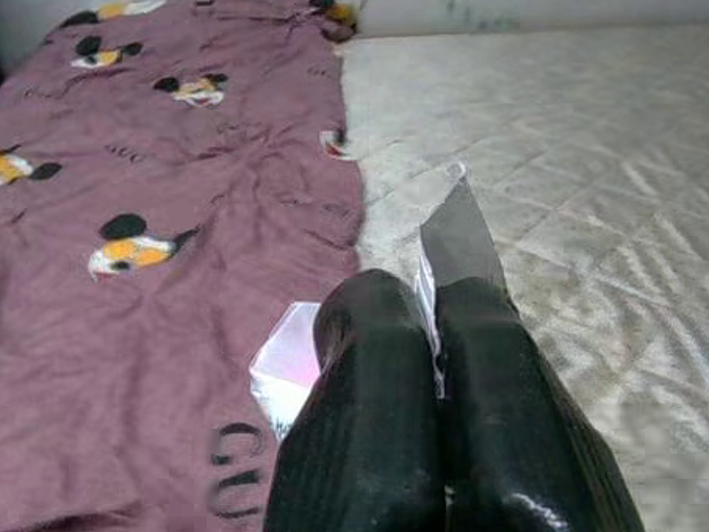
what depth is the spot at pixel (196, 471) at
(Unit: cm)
47.7cm
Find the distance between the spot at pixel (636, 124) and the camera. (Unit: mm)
952mm
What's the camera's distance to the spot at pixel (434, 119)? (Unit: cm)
99.1cm
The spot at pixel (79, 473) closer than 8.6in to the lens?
no
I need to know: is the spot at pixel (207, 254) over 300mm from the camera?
yes
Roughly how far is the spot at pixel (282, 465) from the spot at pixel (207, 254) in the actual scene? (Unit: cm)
65.7cm
